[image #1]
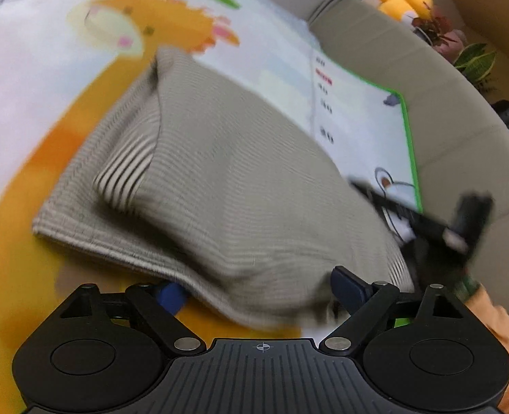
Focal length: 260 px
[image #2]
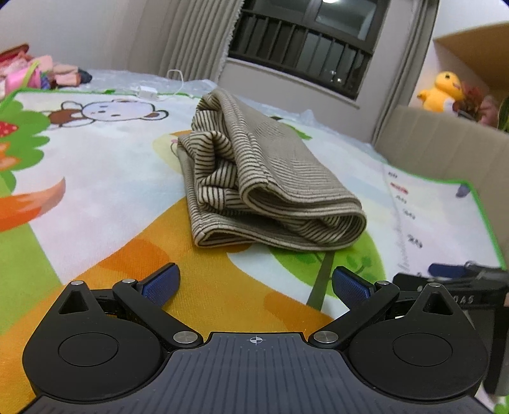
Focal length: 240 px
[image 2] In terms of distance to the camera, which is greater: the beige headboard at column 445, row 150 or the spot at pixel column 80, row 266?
the beige headboard at column 445, row 150
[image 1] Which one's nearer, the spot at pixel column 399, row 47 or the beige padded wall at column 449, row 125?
the beige padded wall at column 449, row 125
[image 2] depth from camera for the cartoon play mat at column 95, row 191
17.9 cm
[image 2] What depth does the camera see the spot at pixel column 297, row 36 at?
172.5 cm
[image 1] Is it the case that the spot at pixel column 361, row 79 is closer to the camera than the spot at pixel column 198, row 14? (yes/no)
no
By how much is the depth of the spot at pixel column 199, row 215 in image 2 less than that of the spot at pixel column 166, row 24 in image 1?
8.8 cm
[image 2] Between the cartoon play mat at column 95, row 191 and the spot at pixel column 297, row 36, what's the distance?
227.2 cm
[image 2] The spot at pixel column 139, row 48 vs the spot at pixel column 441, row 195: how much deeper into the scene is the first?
98.7 cm
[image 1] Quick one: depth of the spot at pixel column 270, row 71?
37.6 cm
